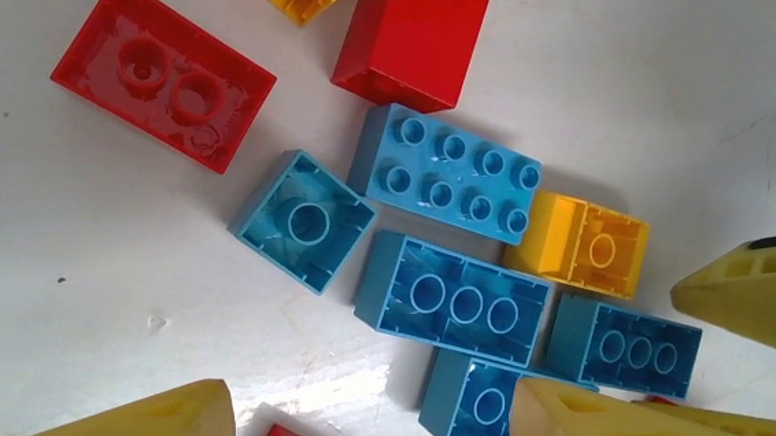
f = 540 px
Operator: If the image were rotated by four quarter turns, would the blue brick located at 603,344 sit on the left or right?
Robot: right
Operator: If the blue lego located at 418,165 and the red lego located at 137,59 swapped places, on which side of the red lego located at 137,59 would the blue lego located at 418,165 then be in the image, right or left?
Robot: left
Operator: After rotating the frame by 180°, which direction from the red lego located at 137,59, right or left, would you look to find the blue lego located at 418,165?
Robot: left
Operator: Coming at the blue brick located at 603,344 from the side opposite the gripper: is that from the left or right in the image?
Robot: right
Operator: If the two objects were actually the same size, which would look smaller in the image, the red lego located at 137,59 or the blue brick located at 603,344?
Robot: the blue brick
